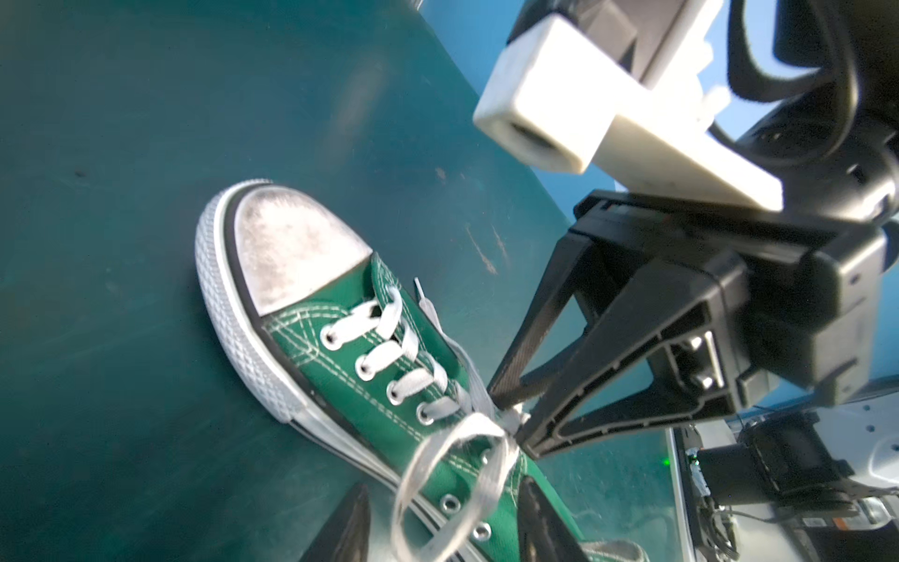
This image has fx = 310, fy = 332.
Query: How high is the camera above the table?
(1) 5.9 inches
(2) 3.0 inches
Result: (1)
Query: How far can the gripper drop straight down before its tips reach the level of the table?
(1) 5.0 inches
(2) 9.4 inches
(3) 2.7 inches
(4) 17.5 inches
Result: (3)
